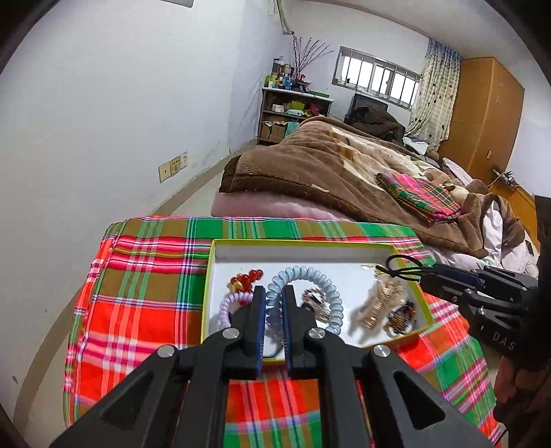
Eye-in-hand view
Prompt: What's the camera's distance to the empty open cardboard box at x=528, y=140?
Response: I don't see any empty open cardboard box in this image.

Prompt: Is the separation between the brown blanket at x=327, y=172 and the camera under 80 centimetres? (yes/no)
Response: yes

